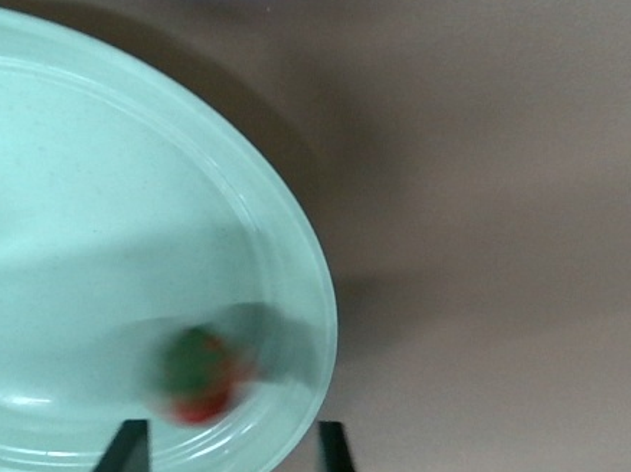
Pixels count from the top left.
delta depth pixel 497,399 vs pixel 415,285?
[A] 7.2 cm
[B] 3.4 cm
[B]
Guess how far pixel 91,3 is from the lens.
[A] 13.7 cm
[B] 7.8 cm
[A]
What's the length of the vector from pixel 415,285 to pixel 471,344?
[A] 3.7 cm
[B] 2.0 cm
[A]
